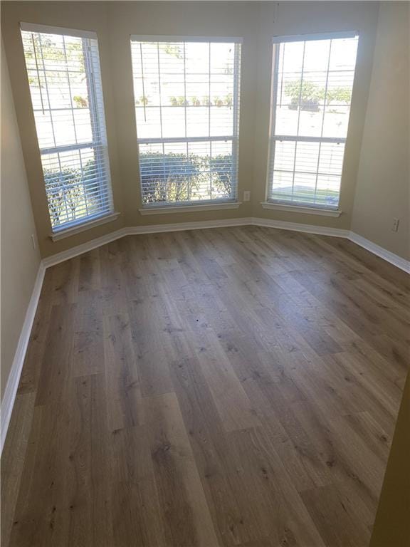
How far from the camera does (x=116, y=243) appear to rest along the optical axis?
176 inches

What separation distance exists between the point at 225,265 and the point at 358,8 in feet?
8.92

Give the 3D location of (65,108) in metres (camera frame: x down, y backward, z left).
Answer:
(-1.53, -3.69, 1.29)

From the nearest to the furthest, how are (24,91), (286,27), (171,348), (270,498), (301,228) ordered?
1. (270,498)
2. (171,348)
3. (24,91)
4. (286,27)
5. (301,228)

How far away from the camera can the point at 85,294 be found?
334cm

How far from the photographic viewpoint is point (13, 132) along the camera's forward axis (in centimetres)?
312

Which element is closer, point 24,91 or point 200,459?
point 200,459

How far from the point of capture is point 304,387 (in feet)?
7.43

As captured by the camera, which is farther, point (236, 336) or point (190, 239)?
point (190, 239)

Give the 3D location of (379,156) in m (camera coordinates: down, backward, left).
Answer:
(-1.16, -3.93, -1.73)

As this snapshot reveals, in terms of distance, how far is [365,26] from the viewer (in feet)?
12.4

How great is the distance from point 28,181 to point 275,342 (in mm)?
2554

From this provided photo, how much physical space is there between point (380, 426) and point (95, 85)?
383cm

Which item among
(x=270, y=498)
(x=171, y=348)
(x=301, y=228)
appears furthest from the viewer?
(x=301, y=228)

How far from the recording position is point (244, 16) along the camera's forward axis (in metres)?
4.12

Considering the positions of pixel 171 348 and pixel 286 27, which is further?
pixel 286 27

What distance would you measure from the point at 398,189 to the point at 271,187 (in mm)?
1505

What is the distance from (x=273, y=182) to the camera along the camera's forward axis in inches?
189

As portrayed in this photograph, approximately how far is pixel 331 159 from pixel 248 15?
5.65ft

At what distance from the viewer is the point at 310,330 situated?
282 cm

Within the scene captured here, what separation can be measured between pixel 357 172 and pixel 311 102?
2.95ft

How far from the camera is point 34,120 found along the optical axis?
3.45 meters

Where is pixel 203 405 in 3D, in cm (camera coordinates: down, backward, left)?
(71, -215, 1)
